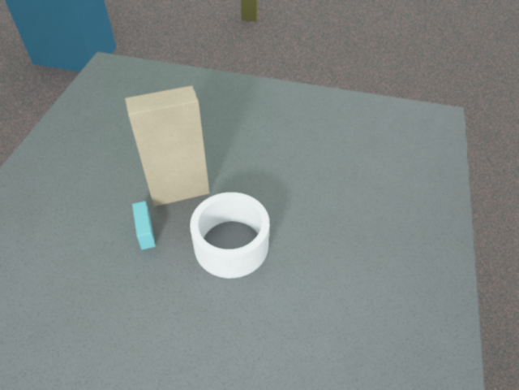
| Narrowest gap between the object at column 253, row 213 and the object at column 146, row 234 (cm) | 5.0 centimetres |
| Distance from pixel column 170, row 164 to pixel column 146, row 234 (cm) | 9.1 centimetres |
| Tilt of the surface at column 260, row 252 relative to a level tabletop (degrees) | 90 degrees |
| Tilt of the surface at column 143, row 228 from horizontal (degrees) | 0 degrees |
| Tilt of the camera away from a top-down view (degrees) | 40 degrees |
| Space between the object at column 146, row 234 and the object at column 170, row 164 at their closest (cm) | 1.4 centimetres |
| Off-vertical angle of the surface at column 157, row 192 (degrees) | 0 degrees |
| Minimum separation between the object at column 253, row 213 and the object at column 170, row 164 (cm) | 4.5 centimetres |
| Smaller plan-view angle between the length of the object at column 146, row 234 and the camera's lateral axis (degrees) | 73 degrees |
